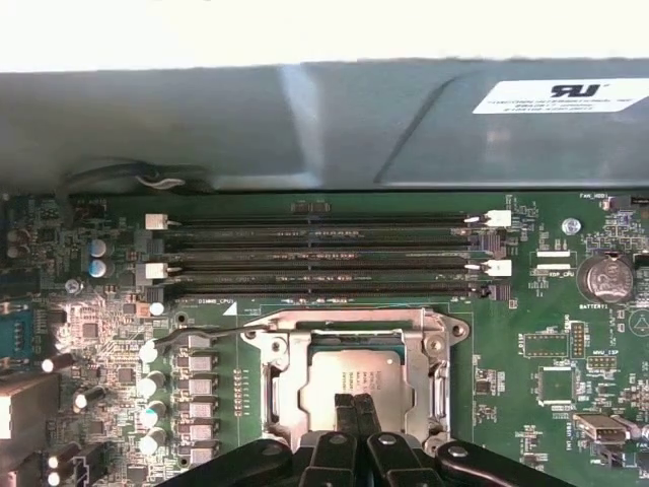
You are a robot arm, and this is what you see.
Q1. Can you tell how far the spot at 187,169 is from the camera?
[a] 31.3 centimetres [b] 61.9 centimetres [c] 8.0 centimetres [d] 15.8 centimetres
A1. [d] 15.8 centimetres

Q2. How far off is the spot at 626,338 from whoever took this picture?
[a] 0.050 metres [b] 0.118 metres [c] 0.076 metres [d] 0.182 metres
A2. [d] 0.182 metres

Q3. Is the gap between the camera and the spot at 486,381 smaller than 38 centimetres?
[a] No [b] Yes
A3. [b] Yes

